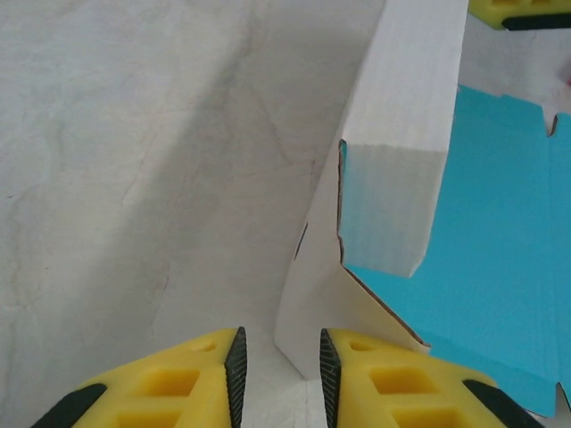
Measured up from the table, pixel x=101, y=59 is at 0.0 cm.
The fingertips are 9.8 cm off the table.
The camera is 19.6 cm above the table.
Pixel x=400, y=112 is 13.2 cm above the table.
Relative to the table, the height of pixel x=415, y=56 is 13.2 cm.
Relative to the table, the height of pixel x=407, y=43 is 13.1 cm.
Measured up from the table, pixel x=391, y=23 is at 12.9 cm.
